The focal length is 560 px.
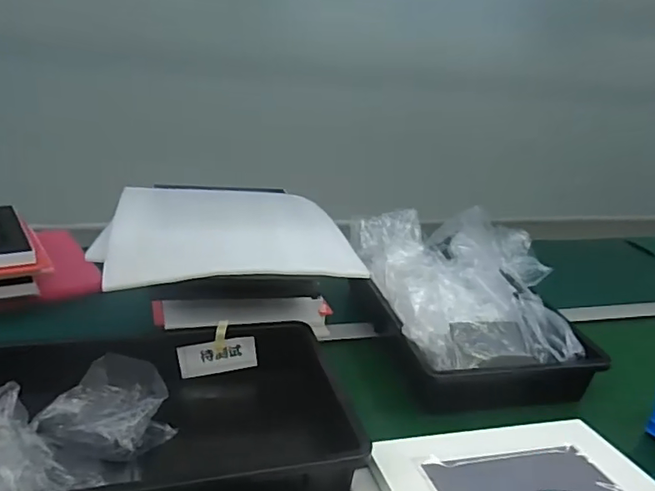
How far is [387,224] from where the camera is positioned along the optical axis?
1017 mm

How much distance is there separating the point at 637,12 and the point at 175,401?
45.96 inches

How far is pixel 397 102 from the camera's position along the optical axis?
1.454 metres

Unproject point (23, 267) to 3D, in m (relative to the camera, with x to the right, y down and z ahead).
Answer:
(-0.466, 0.038, 0.871)

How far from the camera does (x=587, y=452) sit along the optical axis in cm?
63.0

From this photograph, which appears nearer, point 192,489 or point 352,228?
point 192,489

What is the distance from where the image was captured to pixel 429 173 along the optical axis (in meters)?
1.491

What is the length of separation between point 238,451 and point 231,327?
0.169 m

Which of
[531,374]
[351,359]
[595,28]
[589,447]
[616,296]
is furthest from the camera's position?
[616,296]

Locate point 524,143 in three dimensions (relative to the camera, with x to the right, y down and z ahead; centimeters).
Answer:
(47.7, -23.9, 139.4)

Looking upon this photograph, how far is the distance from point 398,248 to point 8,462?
26.10 inches

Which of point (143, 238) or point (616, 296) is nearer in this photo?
point (143, 238)

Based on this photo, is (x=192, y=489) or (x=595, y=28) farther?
(x=595, y=28)

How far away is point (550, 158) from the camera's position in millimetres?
1378

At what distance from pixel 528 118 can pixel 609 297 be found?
0.520 meters

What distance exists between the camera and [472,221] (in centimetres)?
102.5

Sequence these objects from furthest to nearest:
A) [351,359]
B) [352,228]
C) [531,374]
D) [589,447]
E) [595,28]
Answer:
[595,28] → [352,228] → [351,359] → [531,374] → [589,447]

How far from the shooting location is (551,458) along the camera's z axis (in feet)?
2.034

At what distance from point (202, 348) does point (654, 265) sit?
1183mm

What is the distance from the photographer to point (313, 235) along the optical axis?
2.707ft

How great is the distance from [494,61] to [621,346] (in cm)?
73.8

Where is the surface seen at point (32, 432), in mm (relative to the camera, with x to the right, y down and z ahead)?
(-319, 203, 589)

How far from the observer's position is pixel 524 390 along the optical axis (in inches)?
29.77
